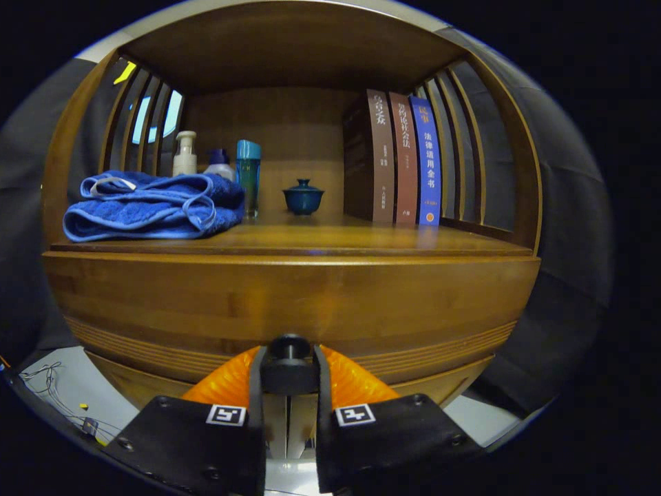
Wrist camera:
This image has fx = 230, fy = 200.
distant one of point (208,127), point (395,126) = Point (208,127).
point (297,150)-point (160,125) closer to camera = Point (160,125).
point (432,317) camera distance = 5.9 inches.
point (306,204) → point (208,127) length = 12.8 inches.
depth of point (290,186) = 17.9 inches.
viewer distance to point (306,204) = 14.3 inches.
